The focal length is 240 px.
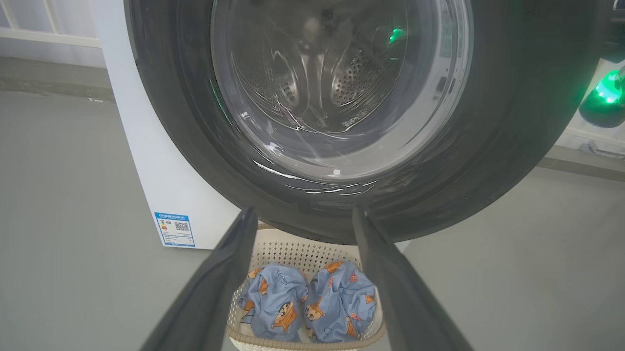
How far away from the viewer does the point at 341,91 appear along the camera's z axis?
0.40m

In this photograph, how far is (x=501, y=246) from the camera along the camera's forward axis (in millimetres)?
746

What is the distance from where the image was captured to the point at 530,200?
989 mm

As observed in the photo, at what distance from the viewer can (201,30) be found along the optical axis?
29.2 centimetres

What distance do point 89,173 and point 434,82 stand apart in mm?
941

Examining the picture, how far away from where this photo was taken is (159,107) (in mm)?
322

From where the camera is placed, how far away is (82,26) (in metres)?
0.93

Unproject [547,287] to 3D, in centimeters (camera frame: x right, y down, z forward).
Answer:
(65.5, 32.2, 64.4)

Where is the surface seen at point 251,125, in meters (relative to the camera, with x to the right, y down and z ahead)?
(-0.095, -0.074, 0.391)

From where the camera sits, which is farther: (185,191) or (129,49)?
(185,191)

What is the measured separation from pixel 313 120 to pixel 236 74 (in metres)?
0.14

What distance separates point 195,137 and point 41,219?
0.56 m

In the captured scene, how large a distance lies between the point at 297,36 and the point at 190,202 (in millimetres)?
353

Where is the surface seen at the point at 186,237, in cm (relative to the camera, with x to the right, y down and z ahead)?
(-27.3, 14.5, 53.1)

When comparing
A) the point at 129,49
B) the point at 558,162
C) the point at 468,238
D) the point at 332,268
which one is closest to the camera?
the point at 129,49

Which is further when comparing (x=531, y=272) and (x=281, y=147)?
(x=531, y=272)

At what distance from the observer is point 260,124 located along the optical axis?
39.8 centimetres

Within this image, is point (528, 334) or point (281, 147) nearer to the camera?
point (281, 147)

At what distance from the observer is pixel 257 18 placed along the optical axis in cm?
31.7

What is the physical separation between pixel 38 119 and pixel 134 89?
1006 millimetres

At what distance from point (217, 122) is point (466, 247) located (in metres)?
0.77

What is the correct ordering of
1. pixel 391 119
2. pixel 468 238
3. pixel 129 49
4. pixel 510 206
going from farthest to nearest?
1. pixel 510 206
2. pixel 468 238
3. pixel 391 119
4. pixel 129 49

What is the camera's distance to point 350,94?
40.1 centimetres
